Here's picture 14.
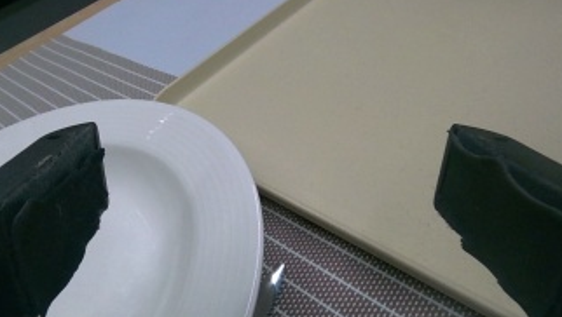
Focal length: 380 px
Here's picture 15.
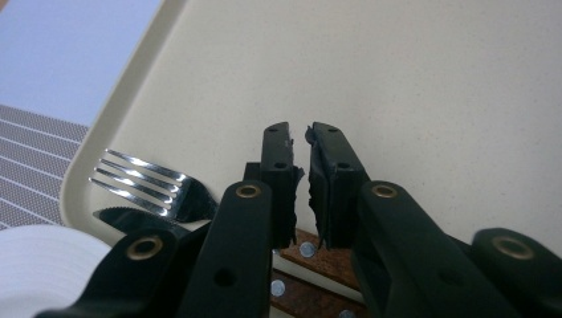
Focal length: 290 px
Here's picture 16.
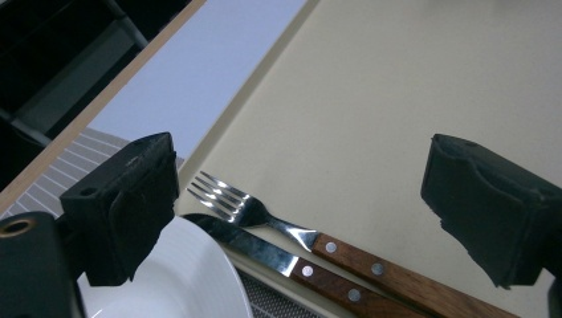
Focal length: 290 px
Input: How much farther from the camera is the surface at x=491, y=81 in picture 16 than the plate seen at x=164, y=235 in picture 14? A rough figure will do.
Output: 28 millimetres
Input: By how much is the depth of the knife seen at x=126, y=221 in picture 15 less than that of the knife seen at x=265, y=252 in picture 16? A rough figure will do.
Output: 29 millimetres
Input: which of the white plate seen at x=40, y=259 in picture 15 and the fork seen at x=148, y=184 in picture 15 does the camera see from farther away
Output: the fork
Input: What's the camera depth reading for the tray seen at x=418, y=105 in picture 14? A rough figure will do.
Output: 226 millimetres
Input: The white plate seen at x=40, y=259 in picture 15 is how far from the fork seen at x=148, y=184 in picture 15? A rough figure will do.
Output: 54 millimetres
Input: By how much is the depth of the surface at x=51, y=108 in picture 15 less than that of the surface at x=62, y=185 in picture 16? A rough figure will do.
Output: 105 millimetres
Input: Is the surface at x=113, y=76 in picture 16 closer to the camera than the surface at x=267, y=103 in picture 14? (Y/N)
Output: N
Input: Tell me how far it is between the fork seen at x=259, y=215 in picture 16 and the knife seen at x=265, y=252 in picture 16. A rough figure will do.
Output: 28 millimetres
